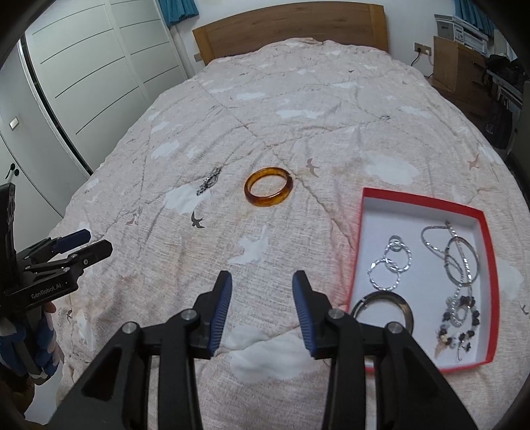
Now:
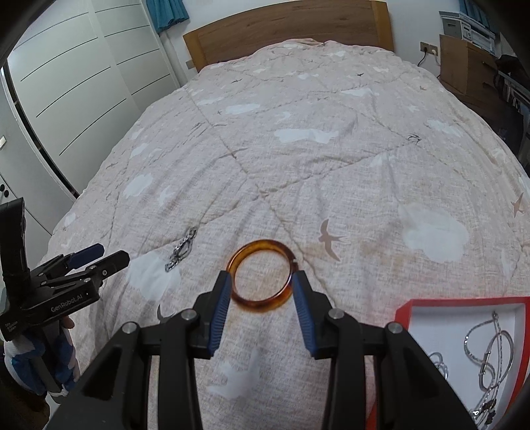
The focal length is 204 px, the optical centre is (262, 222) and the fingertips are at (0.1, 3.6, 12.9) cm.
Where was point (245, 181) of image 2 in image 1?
[256, 140]
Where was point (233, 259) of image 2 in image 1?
[250, 178]
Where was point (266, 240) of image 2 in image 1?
[272, 168]
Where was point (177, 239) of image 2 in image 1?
[206, 176]
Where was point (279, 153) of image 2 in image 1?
[280, 124]
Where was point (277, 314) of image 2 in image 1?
[279, 205]
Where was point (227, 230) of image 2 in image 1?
[244, 165]
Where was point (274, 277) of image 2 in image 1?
[277, 187]
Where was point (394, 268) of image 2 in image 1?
[356, 183]
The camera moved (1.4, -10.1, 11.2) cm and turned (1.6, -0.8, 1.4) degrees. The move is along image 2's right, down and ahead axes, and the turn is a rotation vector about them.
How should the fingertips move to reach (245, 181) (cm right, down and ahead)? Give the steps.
Same point in image 1: (256, 140)
Lens distortion: too large to triangulate
Estimated depth ~ 30.0 cm
Right of the camera ~ -2.4 cm
Down from the camera ~ -6.2 cm
Offset = (right, down, depth) - fingertips = (-2.4, -6.2, 30.0) - (0.1, 3.6, 12.9) = (-2.5, -9.8, 17.1) cm
If I closed now, would that point be between the fingertips? no
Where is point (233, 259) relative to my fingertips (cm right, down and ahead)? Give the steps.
Same point in image 1: (250, 178)
Lens distortion: small
Corrected for the turn = (250, 178) rotated by (-1.6, 0.8, -1.4) degrees = (252, 184)
Shift in y = 184 - 259 = -75 px
Pixels from centre = 184 - 222 = -38 px
Depth = (focal length * move down - pixels from centre * move ahead) / shift = (204 * (-10.1) - (-38) * 11.2) / (-75) = (-2060.4 - (-425.6)) / (-75) = -1634.8 / (-75) = 21.8 cm
Right of the camera = (x - centre x) * depth / focal length = (233 - 262) * 21.8 / 204 = -3.1 cm
Down from the camera = (y - centre y) * depth / focal length = (259 - 222) * 21.8 / 204 = 4.0 cm
Offset = (right, down, depth) - fingertips = (-3.1, 4.0, 21.8) - (0.1, 3.6, 12.9) = (-3.2, 0.4, 8.9) cm
If I closed now, would that point be between the fingertips? no
